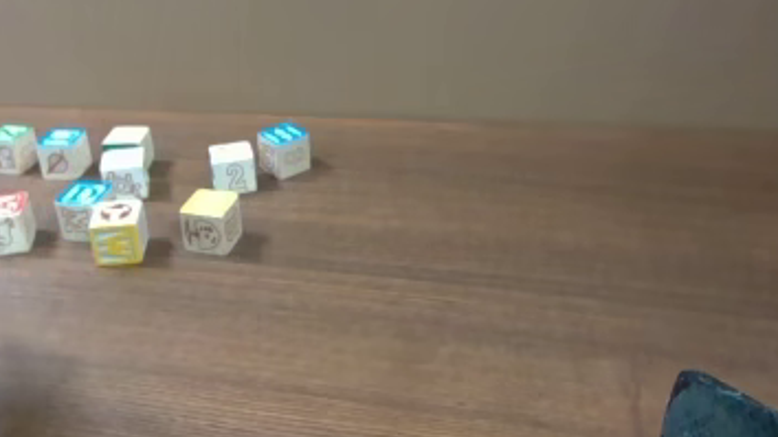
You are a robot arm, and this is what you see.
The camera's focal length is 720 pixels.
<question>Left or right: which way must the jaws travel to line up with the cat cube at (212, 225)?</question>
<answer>left</answer>
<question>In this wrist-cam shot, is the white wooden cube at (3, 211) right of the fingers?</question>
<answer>no</answer>
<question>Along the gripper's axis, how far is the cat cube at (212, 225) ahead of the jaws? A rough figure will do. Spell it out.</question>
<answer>thirty-one centimetres</answer>
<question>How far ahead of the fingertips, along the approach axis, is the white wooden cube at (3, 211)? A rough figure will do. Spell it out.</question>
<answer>thirty-three centimetres</answer>
